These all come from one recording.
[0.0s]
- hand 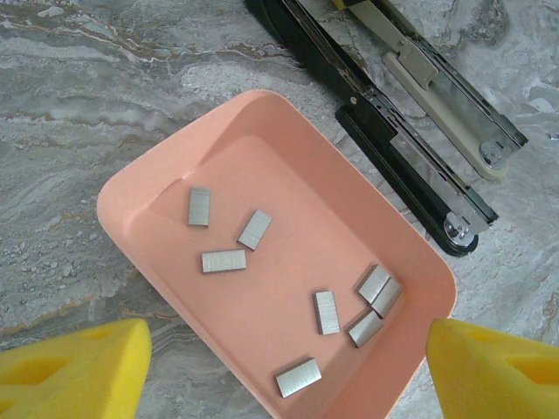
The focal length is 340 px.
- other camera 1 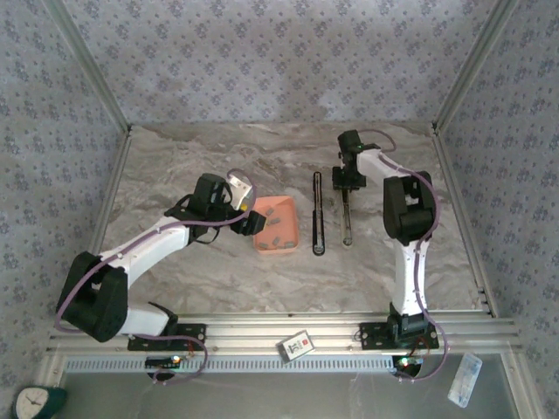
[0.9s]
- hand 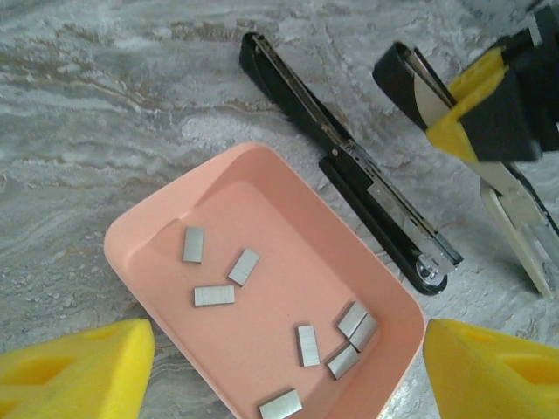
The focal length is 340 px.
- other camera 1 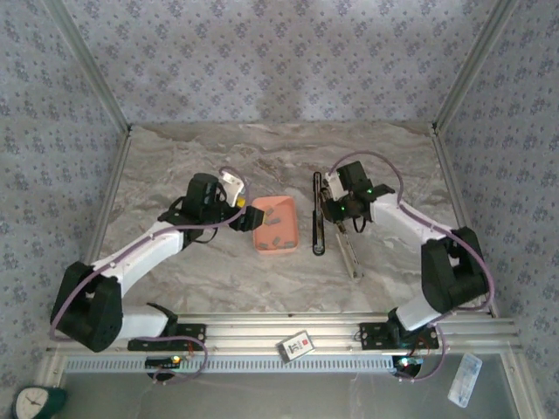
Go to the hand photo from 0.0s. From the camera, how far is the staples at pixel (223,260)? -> 0.208 m
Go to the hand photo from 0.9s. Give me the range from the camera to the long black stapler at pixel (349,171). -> 0.296 m
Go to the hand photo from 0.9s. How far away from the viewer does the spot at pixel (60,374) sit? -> 0.062 m
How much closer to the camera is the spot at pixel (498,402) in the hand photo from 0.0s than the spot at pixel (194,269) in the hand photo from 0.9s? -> 0.171 m
